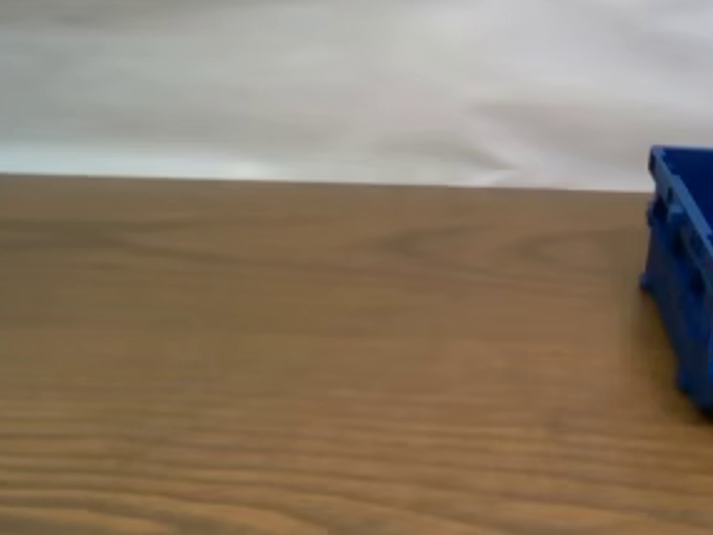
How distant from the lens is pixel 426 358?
41.5 cm

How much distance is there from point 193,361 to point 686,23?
1.228ft

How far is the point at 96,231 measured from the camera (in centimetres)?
56.0

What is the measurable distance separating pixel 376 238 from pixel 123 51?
21.4 centimetres

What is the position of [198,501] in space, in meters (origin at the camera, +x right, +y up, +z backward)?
(-0.063, -0.095, -0.335)

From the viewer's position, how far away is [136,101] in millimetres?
599

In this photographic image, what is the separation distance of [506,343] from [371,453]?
0.110 meters

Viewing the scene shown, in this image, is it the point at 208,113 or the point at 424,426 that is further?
the point at 208,113

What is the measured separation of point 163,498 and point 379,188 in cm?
32.6

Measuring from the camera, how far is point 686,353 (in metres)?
0.373

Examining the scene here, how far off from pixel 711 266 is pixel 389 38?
0.962 ft

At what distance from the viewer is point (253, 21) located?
558 millimetres

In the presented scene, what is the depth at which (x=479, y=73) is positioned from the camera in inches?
21.75

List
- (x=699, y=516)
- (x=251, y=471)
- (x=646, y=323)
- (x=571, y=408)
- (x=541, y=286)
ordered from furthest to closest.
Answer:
(x=541, y=286) → (x=646, y=323) → (x=571, y=408) → (x=251, y=471) → (x=699, y=516)

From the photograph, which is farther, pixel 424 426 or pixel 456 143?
pixel 456 143

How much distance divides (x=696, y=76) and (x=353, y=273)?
0.880ft

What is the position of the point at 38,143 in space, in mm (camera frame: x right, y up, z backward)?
(-226, 88, -629)

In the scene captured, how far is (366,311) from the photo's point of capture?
1.504ft

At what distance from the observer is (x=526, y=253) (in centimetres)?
51.6

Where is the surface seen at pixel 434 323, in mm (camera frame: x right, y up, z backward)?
(44, -31, -445)

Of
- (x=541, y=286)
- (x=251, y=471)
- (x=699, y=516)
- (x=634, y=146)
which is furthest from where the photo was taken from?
(x=634, y=146)

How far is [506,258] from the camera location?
0.510 meters

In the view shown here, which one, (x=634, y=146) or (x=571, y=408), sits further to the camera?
(x=634, y=146)
